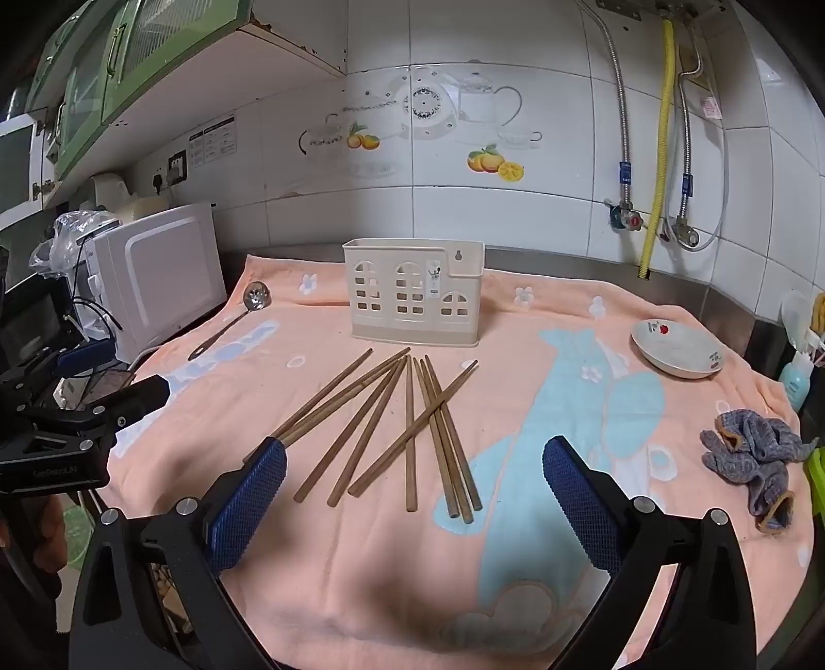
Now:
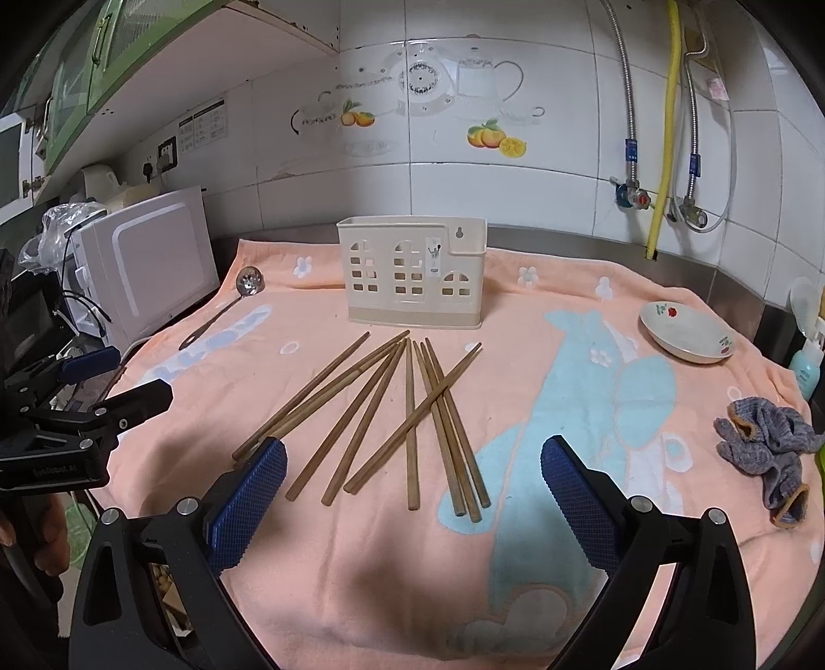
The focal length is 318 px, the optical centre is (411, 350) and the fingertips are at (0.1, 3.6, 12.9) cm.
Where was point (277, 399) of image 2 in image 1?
[284, 410]
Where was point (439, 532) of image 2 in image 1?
[434, 532]
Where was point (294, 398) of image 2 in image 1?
[300, 409]
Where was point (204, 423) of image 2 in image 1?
[215, 430]
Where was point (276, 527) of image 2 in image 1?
[282, 527]
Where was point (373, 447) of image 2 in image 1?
[375, 455]
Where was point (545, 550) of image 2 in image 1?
[533, 549]
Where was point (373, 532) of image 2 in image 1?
[373, 531]
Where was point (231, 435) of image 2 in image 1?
[241, 443]
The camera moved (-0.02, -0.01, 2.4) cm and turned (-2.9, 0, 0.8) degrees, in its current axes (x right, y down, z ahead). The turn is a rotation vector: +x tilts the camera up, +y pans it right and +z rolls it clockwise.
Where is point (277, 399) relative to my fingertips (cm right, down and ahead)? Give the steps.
In image 1: (284, 410)
Lens distortion: small
Without the rotation = (284, 410) rotated by (2.9, 0, -0.8) degrees = (286, 395)
Disparity in x = 286 − 277 = 9 px, too small to triangulate
Depth by eye ≈ 31.3 cm
Right of the camera ≈ -14.2 cm
Down from the camera ≈ 5.2 cm
Offset = (right, down, depth) − fingertips = (-14.2, 5.2, 31.3) − (0.1, 3.6, 12.9) = (-14.3, 1.6, 18.4) cm
Between the fingers? no
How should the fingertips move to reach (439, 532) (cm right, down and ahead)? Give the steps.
In image 1: (434, 532)
Lens distortion: large, but it mostly cancels out here
Without the rotation = (434, 532) rotated by (2.9, 0, -0.8) degrees = (436, 511)
Disparity in y = 511 − 532 = -21 px
Pixels from centre = 511 − 350 = 161 px
Depth = (focal length × move down − pixels from centre × move ahead) ÷ disparity = (318 × (-0.01) − 161 × 2.4) ÷ (-21) = (-3.18 − 386.4) ÷ (-21) = -389.58 ÷ (-21) = 18.6 cm
Right of the camera ≈ 1.8 cm
Down from the camera ≈ 12.1 cm
Offset = (right, down, depth) − fingertips = (1.8, 12.1, 18.6) − (0.1, 3.6, 12.9) = (1.7, 8.5, 5.7) cm
Between the fingers? no
